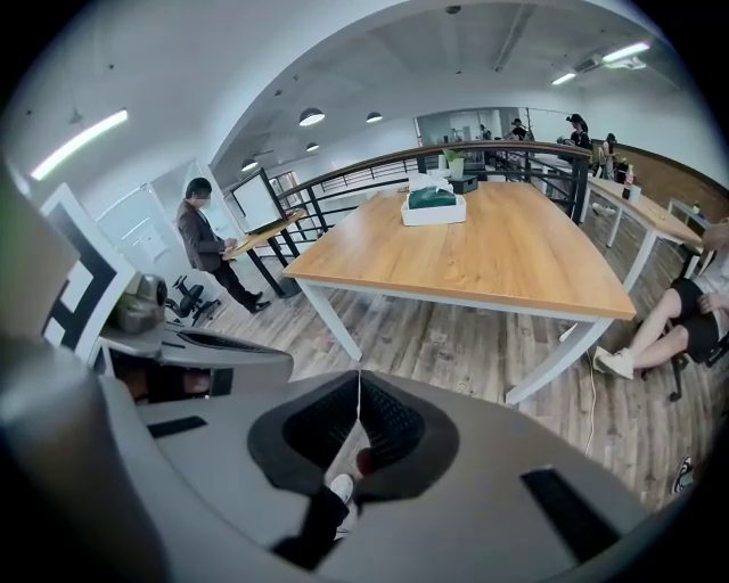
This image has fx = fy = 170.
the depth at the surface at (507, 384)? 68.3 centimetres
For this image, determine the depth of the surface at (204, 311). 216.5 centimetres
I wonder if the surface at (262, 362) is further away from the camera than the surface at (494, 399). Write 1 for yes and 0 for no. 0
How far does the surface at (204, 311) sit from the surface at (494, 399)? 355.8 centimetres
Identify the one closer to the camera: the surface at (381, 304) or the surface at (375, 238). the surface at (375, 238)
I need to know if the surface at (318, 345) is closer than 200 centimetres to the camera. Write 1 for yes and 0 for no. 1
What's the straight distance from the surface at (262, 362) over to the surface at (381, 304)? 130.1 centimetres
